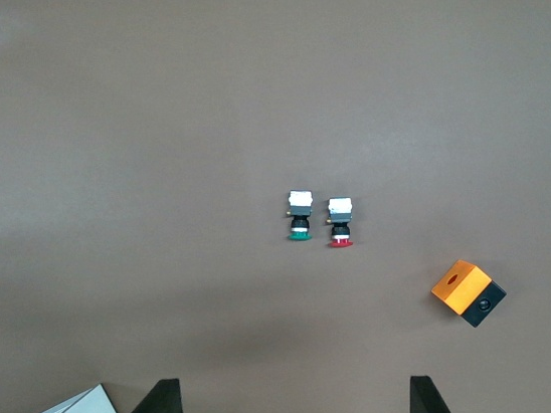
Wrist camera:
**How wide must the gripper open to fit around the orange block?**
~68 millimetres

